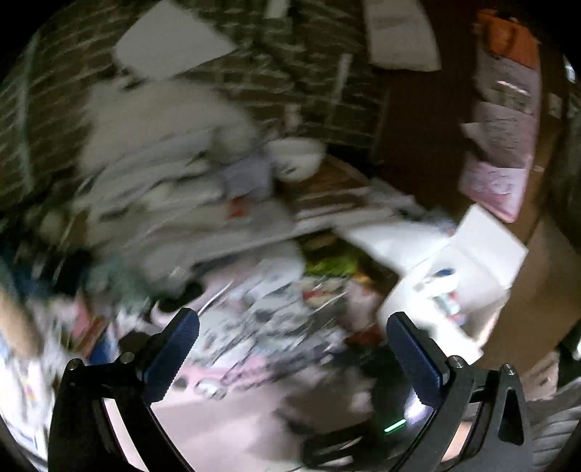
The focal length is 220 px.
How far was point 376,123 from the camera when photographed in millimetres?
719

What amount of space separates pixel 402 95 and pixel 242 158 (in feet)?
2.013

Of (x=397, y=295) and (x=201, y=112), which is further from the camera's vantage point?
(x=201, y=112)

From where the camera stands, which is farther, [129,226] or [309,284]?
[309,284]

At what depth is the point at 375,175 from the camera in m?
0.769

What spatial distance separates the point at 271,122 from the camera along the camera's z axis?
1.889 feet

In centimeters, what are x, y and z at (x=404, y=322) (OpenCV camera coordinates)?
(5.5, 3.6, 9.3)

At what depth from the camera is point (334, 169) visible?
17.96 inches

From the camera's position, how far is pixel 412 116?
0.550m

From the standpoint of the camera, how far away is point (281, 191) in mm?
413

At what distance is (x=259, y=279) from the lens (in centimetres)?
39.0

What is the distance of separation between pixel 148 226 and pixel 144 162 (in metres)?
0.106

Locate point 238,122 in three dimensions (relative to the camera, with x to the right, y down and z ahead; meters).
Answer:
(-0.106, -0.259, 0.404)

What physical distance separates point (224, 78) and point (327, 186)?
16.13 inches

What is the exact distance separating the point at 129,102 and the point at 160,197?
0.224 m

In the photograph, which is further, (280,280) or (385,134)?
(385,134)

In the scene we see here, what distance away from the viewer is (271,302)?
1.188 ft

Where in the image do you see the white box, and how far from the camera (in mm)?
(472,269), 281 mm
